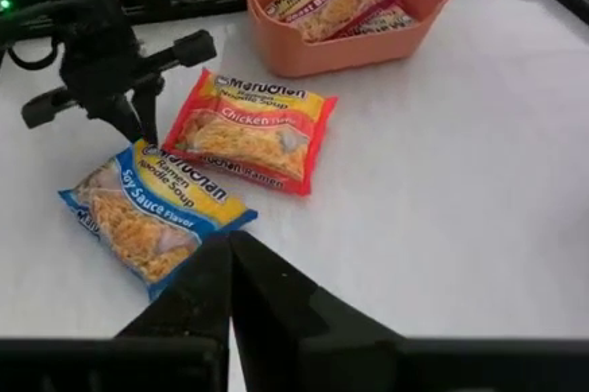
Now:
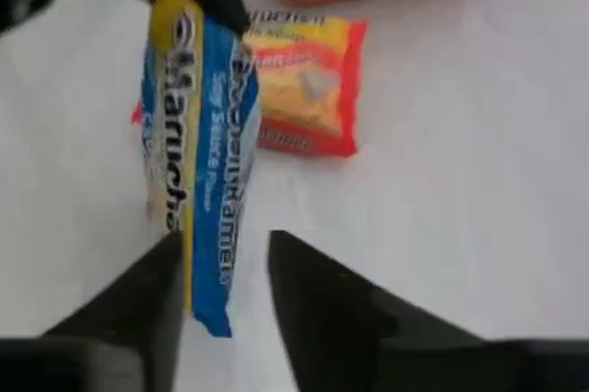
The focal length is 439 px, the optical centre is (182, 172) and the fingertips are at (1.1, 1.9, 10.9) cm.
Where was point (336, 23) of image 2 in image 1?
[313, 97]
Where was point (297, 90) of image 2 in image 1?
[274, 145]
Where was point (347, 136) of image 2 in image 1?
[305, 181]
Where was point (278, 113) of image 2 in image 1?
[259, 160]
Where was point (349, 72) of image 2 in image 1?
[317, 134]
